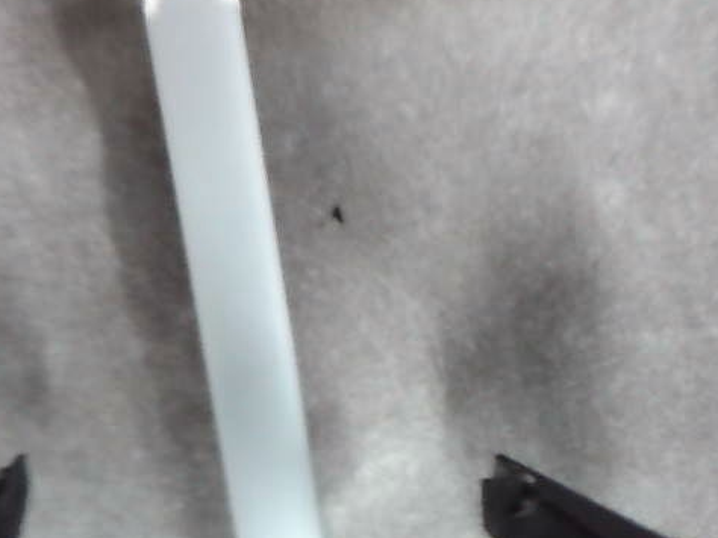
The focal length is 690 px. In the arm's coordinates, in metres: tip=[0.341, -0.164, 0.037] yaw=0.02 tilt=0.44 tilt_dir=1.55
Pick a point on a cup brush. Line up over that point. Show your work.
Cup brush: at (240, 402)
Spot straight below the gripper: (258, 471)
Offset right in the image ≈ -0.004 m
Offset up in the image ≈ 0.014 m
Image right, in the arm's axes = (cos(yaw), sin(yaw)) = (cos(0.02), sin(0.02)) = (1.000, 0.020)
Image up, in the arm's axes = (-sin(yaw), cos(yaw)) = (-0.020, 1.000)
Move = offset right · image right + offset up · image up = -0.004 · (1.000, 0.020) + 0.014 · (-0.020, 1.000) = (-0.004, 0.014) m
Target = tip + move = (0.341, -0.164) + (-0.004, 0.014) = (0.337, -0.150) m
Distance to move = √((-0.004)² + 0.014²) = 0.015 m
Lined up before moving (within 0.02 m)? 0.015 < 0.02, so yes
